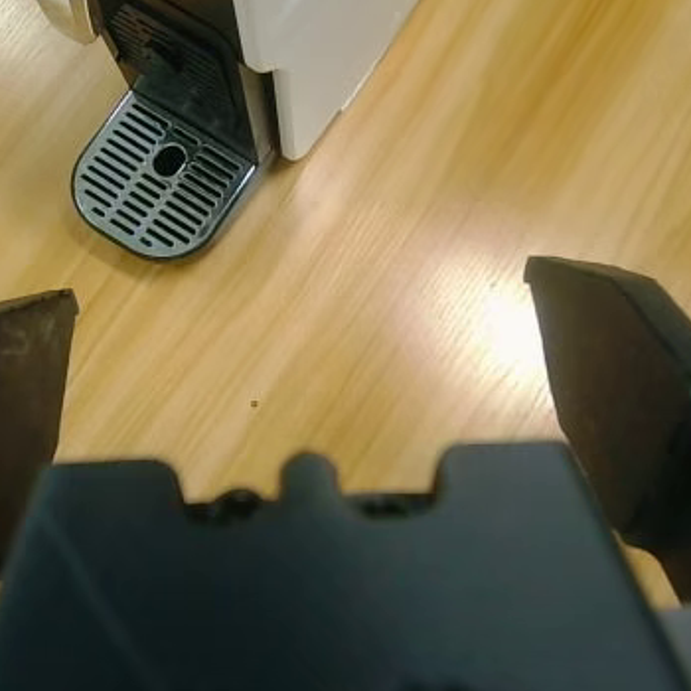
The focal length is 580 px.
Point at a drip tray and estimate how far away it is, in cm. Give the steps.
Position in the image: (156, 186)
Endpoints: (89, 146), (222, 224)
Span in pixels = sqrt((222 - 89)^2 + (224 - 146)^2) = 154 px
True span ≈ 8.5 cm
Depth = focal length * true span / span in pixels = 580 * 8.5 / 154 = 32.0 cm
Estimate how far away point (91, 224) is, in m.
0.308
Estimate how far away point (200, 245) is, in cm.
30.5
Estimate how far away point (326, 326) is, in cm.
32.3
